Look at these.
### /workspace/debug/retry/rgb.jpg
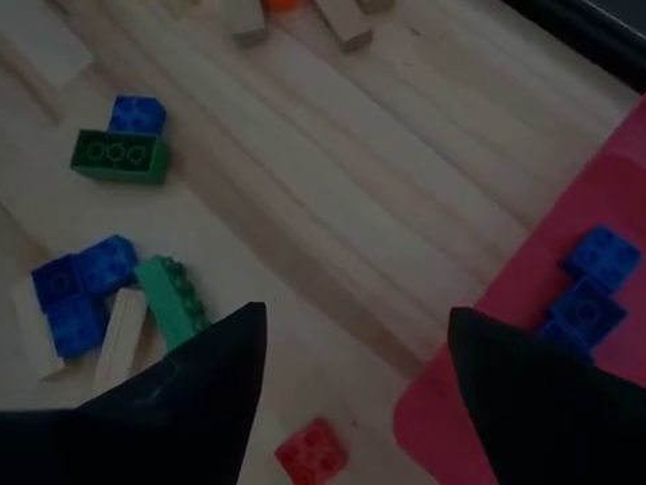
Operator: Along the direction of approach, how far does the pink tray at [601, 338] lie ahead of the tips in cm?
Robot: 12 centimetres along the approach axis.
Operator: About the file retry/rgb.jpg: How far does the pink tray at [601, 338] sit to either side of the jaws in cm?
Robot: For the pink tray at [601, 338]: 15 centimetres to the right.
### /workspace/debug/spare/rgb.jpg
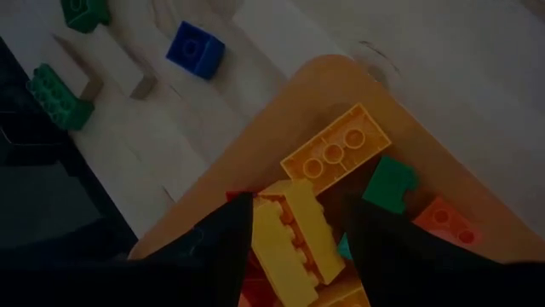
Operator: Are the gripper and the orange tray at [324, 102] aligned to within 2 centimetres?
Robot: no
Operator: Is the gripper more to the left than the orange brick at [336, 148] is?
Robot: yes
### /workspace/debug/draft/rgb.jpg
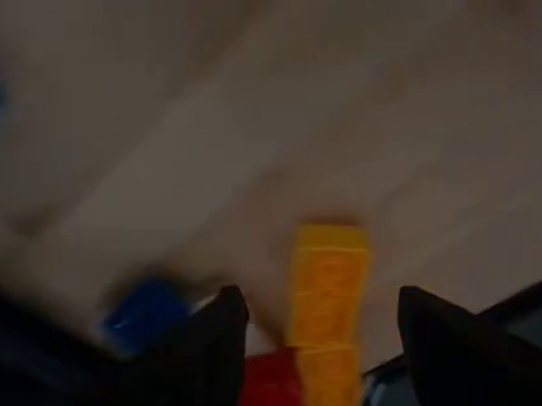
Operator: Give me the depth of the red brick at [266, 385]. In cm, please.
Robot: Roughly 24 centimetres.
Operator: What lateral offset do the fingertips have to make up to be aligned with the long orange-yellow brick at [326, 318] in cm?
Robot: Around 1 centimetre to the right.
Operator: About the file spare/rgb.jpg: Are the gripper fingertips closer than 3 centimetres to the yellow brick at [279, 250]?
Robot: no
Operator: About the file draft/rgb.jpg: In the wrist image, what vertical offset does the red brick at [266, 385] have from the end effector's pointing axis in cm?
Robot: Jog 11 centimetres down.
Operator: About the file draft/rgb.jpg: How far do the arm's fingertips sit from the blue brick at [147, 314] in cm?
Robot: The fingertips are 13 centimetres from the blue brick at [147, 314].
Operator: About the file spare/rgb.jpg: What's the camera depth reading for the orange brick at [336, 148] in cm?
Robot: Estimated at 18 centimetres.
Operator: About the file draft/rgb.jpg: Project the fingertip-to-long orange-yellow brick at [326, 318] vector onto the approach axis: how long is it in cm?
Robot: 8 centimetres in the pointing direction.
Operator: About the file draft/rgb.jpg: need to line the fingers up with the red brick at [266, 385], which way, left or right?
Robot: Should be left.
